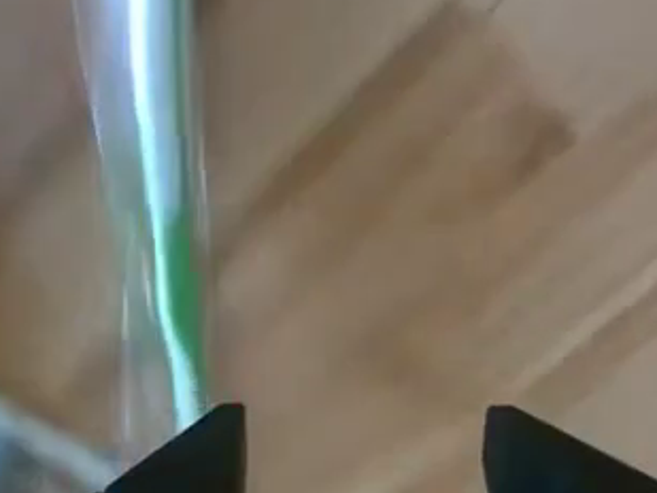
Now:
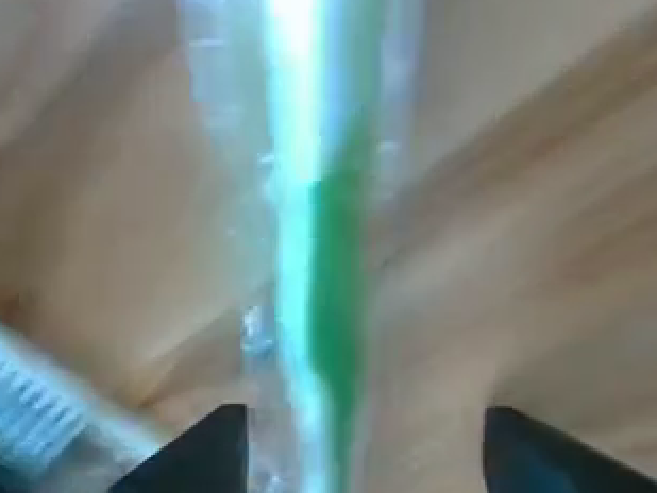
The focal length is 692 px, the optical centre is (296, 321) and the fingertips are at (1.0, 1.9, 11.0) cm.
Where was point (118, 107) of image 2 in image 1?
[35, 190]
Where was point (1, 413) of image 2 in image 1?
out of view
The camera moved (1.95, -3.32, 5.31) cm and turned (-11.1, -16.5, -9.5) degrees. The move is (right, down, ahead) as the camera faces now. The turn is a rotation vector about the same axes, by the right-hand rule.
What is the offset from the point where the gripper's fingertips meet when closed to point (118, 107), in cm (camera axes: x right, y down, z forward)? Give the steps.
Same point in image 1: (35, 190)
Lens distortion: small
Corrected for the turn = (35, 190) rotated by (11.1, 16.5, 9.5) degrees = (272, 30)
Disparity in x = 272 - 118 = 154 px
Pixels from centre = 272 - 296 = -24 px
Depth = (focal length * move right - pixels from centre * move ahead) / disparity = (692 * 1.95 - (-24) * 5.31) / 154 = (1349.4 - (-127.44)) / 154 = 1476.84 / 154 = 9.6 cm
Right of the camera = (x - centre x) * depth / focal length = (118 - 296) * 9.6 / 692 = -2.5 cm
Down from the camera = (y - centre y) * depth / focal length = (107 - 321) * 9.6 / 692 = -3.0 cm
From the fingertips = (right, down, depth) - fingertips = (-2.5, -3.0, 9.6) - (1.0, 1.9, 11.0) = (-3.5, -4.9, -1.4) cm
Is that point where the fingertips would close? no
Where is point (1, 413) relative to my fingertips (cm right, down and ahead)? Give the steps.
Same point in image 1: out of view, so can't triangulate
Depth ≈ 12.4 cm
Right of the camera = (x - centre x) * depth / focal length = (1 - 296) * 12.4 / 692 = -5.3 cm
Down from the camera = (y - centre y) * depth / focal length = (413 - 321) * 12.4 / 692 = 1.6 cm
From the fingertips = (right, down, depth) - fingertips = (-5.3, 1.6, 12.4) - (1.0, 1.9, 11.0) = (-6.3, -0.3, 1.4) cm
Is that point where the fingertips would close? no
